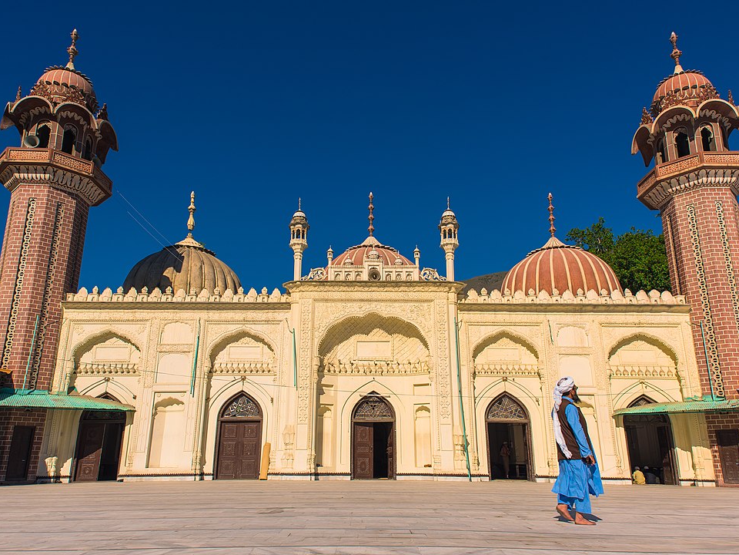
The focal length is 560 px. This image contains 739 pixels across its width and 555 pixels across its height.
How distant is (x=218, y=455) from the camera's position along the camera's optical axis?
19617mm

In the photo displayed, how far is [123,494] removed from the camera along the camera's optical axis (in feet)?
44.7

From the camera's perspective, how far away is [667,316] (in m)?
20.4

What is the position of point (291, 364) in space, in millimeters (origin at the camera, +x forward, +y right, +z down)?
(19857, -2750, 3080)

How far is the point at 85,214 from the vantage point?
22.1 meters

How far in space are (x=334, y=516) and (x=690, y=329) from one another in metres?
16.7

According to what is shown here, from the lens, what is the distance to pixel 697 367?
19678 millimetres

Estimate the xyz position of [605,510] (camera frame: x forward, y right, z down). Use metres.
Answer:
(10.14, 4.27, 4.21)

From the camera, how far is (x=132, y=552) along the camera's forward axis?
5.81 meters

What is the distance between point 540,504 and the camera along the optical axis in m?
11.2

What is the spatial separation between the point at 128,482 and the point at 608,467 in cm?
1591

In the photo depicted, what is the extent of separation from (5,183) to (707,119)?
88.7 ft

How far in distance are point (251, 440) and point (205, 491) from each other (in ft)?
18.3

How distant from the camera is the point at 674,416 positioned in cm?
1947

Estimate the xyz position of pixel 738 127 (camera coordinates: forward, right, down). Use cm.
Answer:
(2206, 1455, -590)

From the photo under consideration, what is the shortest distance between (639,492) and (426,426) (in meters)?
7.31

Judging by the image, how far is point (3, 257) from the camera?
2025 centimetres

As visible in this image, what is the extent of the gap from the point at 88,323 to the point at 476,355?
46.2ft
